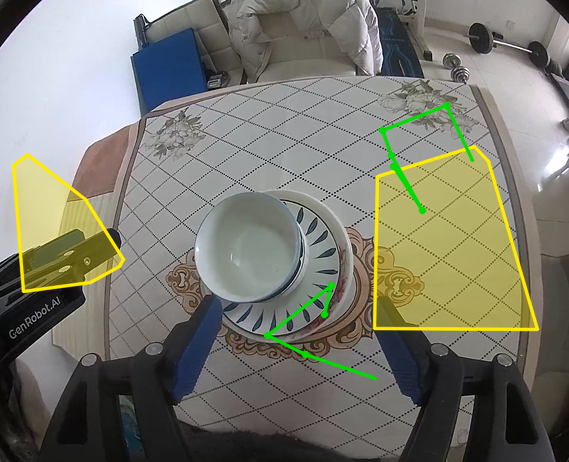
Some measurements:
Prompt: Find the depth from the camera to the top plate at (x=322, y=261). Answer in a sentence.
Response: The distance from the camera to the top plate at (x=322, y=261) comes out to 0.303m.

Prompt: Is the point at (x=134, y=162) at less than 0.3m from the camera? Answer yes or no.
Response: no

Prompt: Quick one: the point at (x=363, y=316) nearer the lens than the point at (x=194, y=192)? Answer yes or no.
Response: yes

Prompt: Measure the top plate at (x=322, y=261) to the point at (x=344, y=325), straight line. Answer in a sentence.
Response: Taking depth into account, the top plate at (x=322, y=261) and the point at (x=344, y=325) are 0.091m apart.

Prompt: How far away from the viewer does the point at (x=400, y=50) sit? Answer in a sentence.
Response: The point at (x=400, y=50) lies at roughly 1.035m from the camera.

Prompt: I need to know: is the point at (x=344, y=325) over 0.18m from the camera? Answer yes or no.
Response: yes

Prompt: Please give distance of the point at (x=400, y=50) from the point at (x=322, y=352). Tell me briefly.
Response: Straight-line distance, the point at (x=400, y=50) to the point at (x=322, y=352): 1.553m.

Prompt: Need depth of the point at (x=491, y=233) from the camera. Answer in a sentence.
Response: The point at (x=491, y=233) lies at roughly 0.268m from the camera.

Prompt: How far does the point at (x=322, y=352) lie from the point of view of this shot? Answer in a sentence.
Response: Judging by eye, the point at (x=322, y=352) is 0.296m from the camera.

